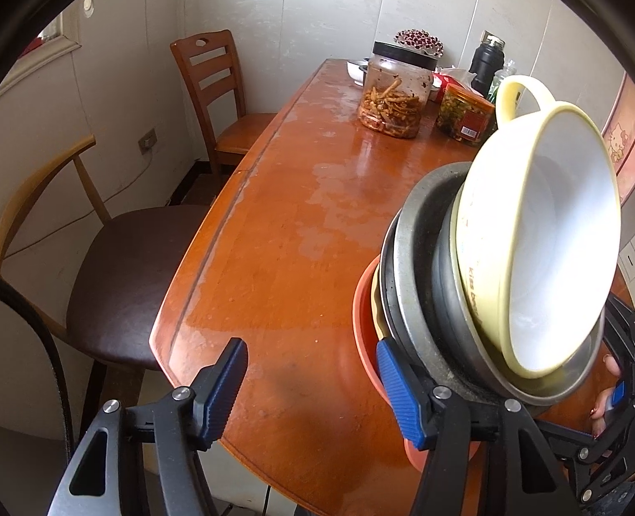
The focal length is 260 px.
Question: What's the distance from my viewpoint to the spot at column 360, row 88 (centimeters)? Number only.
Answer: 50.6

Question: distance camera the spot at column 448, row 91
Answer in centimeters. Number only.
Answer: 34.9

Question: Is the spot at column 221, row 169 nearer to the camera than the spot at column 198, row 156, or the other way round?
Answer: spot at column 221, row 169

